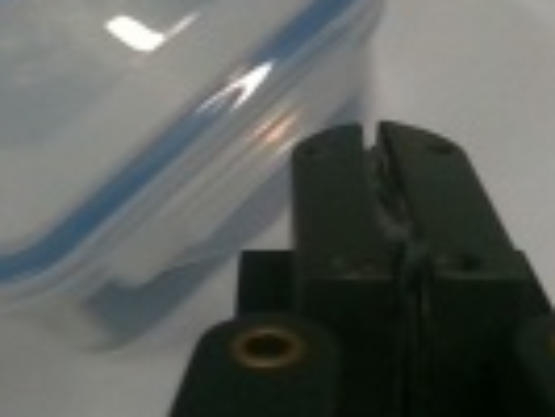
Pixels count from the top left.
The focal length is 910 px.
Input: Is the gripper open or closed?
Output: Almost fully closed
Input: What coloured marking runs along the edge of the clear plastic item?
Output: A blue stripe runs along its edge.
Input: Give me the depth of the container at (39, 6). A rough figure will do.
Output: About 15 centimeters.
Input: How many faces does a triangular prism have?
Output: Five faces
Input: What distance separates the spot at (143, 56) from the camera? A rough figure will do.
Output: About 14 centimeters.
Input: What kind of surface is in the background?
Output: It is a plain, pale whitish-grey surface.
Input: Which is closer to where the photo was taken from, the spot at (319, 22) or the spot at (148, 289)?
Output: The spot at (319, 22).
